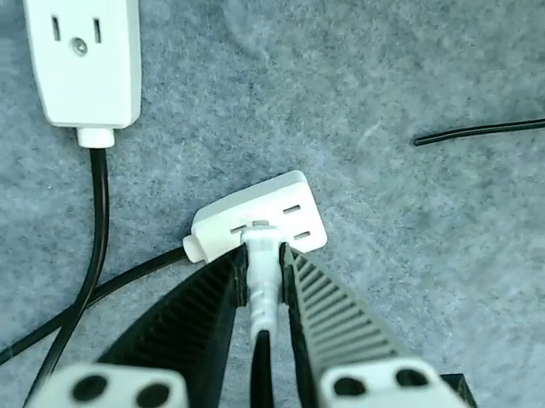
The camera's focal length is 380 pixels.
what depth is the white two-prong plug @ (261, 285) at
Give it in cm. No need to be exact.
13 centimeters
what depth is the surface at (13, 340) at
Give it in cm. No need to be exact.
17 centimeters
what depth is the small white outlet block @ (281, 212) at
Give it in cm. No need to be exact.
15 centimeters
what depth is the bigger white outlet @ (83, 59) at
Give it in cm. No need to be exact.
12 centimeters
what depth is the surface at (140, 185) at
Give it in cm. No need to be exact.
16 centimeters
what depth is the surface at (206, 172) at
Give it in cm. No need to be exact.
16 centimeters
